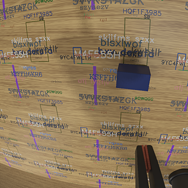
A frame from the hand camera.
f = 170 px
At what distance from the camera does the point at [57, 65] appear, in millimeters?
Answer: About 369 mm from the camera.
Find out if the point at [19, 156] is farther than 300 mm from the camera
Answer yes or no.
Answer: Yes.
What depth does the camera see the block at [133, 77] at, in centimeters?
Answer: Maybe 29.7 cm.
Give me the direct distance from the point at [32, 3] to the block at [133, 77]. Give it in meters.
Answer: Close to 0.260 m.
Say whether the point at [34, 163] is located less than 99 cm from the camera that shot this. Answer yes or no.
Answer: Yes.
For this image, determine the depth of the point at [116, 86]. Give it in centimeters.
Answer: I'd estimate 31.4 cm.
